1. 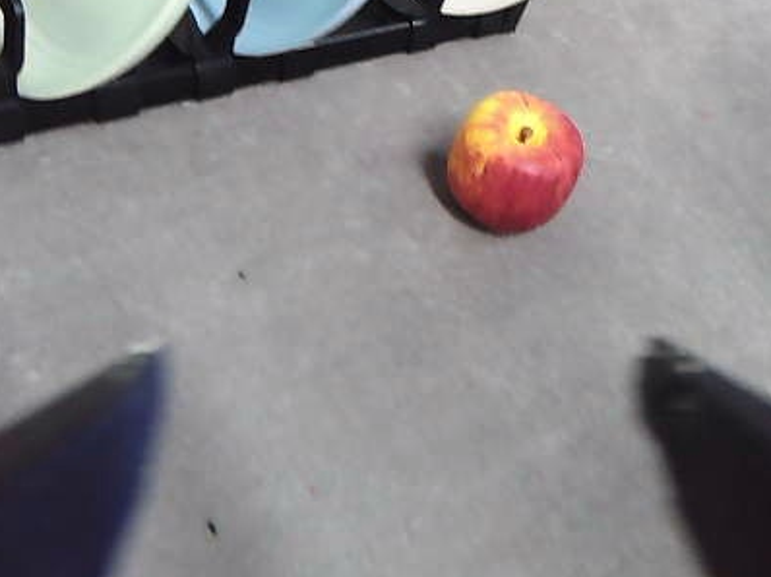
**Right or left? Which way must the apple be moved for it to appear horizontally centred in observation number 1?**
left

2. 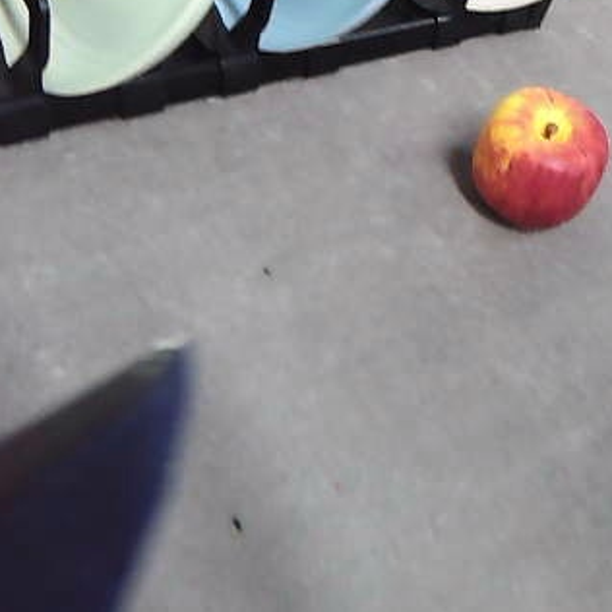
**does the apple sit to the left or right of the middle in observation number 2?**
right

